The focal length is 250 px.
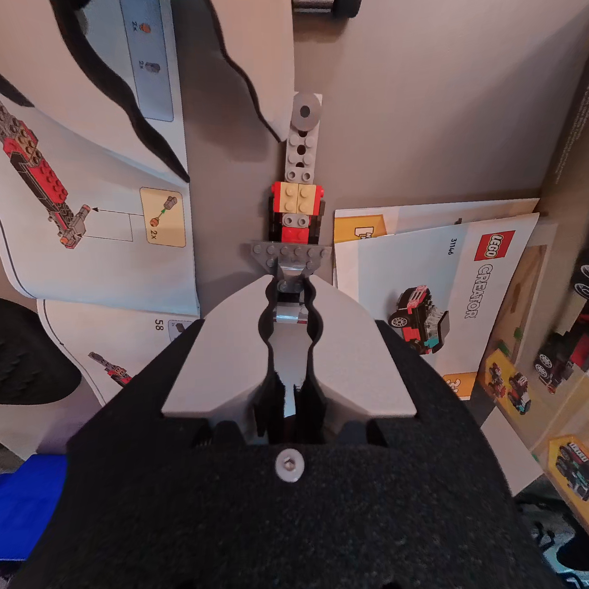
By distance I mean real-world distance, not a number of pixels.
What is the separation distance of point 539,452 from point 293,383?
0.639ft

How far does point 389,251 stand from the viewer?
0.555 ft

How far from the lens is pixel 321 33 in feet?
0.376

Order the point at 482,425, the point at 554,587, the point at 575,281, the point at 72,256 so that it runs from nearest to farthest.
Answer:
the point at 554,587 → the point at 575,281 → the point at 72,256 → the point at 482,425

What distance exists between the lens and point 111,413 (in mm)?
63

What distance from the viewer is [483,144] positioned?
0.138m

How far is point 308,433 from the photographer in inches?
5.38

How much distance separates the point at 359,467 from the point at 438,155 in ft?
0.533

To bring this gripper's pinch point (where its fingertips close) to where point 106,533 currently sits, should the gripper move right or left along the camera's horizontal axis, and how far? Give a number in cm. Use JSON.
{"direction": "left", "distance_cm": 3.0}

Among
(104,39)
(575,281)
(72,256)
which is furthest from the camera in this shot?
(72,256)

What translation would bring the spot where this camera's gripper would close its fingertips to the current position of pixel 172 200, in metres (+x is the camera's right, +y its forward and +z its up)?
(-0.075, 0.010, 0.051)

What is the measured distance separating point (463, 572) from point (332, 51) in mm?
178

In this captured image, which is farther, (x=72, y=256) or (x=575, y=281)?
(x=72, y=256)

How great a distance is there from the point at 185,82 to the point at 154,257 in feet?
0.342

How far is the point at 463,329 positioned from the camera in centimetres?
21.1

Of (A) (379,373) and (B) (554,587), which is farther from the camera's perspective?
(A) (379,373)

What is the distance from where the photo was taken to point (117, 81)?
88 millimetres

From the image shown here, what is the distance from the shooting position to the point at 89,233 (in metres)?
0.164

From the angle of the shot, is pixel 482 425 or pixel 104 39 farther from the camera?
pixel 482 425

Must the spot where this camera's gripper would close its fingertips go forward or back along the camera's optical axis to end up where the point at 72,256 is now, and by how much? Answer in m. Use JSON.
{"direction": "forward", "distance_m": 0.027}

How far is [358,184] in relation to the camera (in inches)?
5.93

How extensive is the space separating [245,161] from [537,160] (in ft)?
0.554

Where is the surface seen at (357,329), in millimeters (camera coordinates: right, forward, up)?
(23, 91, -13)

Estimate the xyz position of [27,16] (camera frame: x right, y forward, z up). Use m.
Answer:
(-0.068, 0.063, 0.071)

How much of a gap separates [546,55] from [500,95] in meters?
0.021

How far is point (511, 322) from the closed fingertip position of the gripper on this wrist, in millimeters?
175

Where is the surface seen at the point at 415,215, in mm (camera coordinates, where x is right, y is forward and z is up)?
(78, 160, 51)
